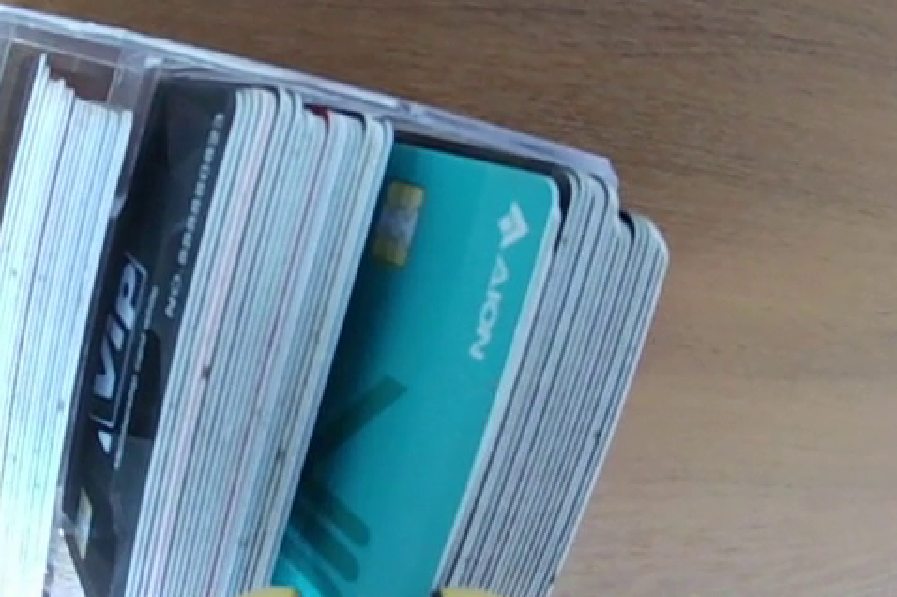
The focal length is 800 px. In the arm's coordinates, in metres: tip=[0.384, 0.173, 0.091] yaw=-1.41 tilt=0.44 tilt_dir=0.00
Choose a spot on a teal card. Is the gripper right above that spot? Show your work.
Teal card: at (445, 372)
Going straight down, the gripper lands at: (411, 582)
Error right in the image ≈ 0.005 m
Error up in the image ≈ 0.029 m
Image right, in the arm's axes = (cos(yaw), sin(yaw)) = (cos(-1.41), sin(-1.41)) = (0.160, -0.987)
Image up, in the arm's axes = (-sin(yaw), cos(yaw)) = (0.987, 0.160)
Move = error right * image right + error up * image up = 0.005 * (0.160, -0.987) + 0.029 * (0.987, 0.160) = (0.029, 0.000) m
Goal = tip + move = (0.384, 0.173) + (0.029, 0.000) = (0.413, 0.173) m
Distance to move = sqrt(0.029^2 + 0.000^2) = 0.029 m
Lined up (within 0.02 m)? 0.029 >= 0.02, so no
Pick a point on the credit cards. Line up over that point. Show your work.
Credit cards: at (222, 333)
Going straight down, the gripper lands at: (411, 582)
Error right in the image ≈ -0.023 m
Error up in the image ≈ 0.032 m
Image right, in the arm's axes = (cos(yaw), sin(yaw)) = (cos(-1.41), sin(-1.41)) = (0.160, -0.987)
Image up, in the arm's axes = (-sin(yaw), cos(yaw)) = (0.987, 0.160)
Move = error right * image right + error up * image up = -0.023 * (0.160, -0.987) + 0.032 * (0.987, 0.160) = (0.028, 0.028) m
Goal = tip + move = (0.384, 0.173) + (0.028, 0.028) = (0.412, 0.201) m
Distance to move = sqrt(0.028^2 + 0.028^2) = 0.040 m
Lined up before moving (within 0.02 m)? 0.040 >= 0.02, so no
